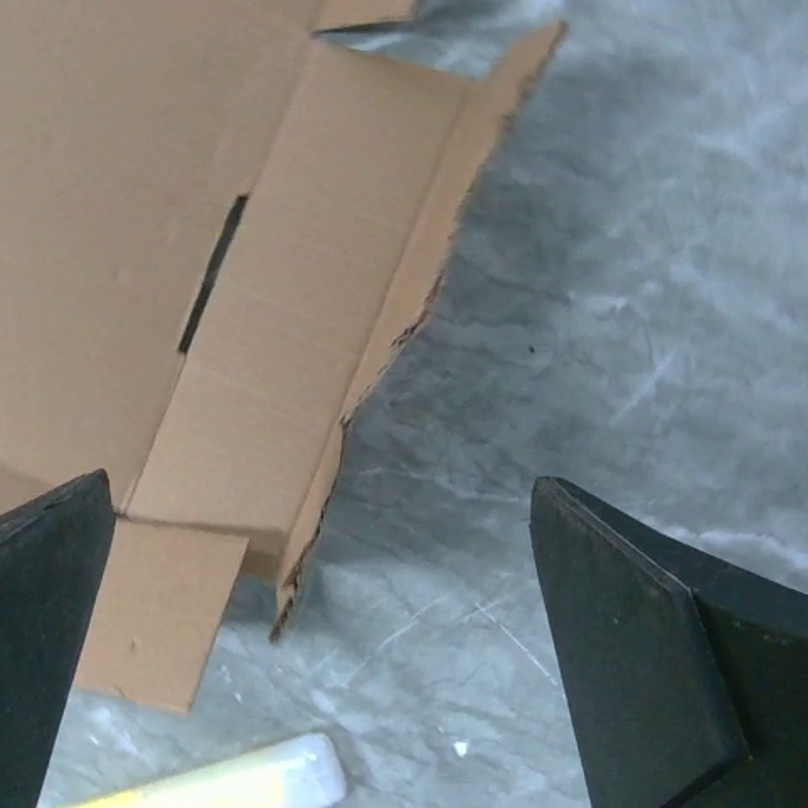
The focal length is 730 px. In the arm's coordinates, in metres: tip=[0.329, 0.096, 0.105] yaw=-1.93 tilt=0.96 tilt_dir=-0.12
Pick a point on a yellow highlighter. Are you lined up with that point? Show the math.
Yellow highlighter: pixel (285, 775)
Going straight down, the gripper lands at: (427, 471)
Error right in the picture ≈ -0.048 m
Error up in the picture ≈ -0.102 m
Picture right, in the arm's axes = (cos(yaw), sin(yaw)) = (cos(-1.93), sin(-1.93)) = (-0.352, -0.936)
Picture up, in the arm's axes = (-sin(yaw), cos(yaw)) = (0.936, -0.352)
Move = error right × picture right + error up × picture up = -0.048 × (-0.352, -0.936) + (-0.102) × (0.936, -0.352) = (-0.079, 0.081) m
Target = tip + move = (0.329, 0.096) + (-0.079, 0.081) = (0.250, 0.177) m
Length of the move = √((-0.079)² + 0.081²) = 0.113 m
Lined up (within 0.02 m)? 0.113 ≥ 0.02, so no
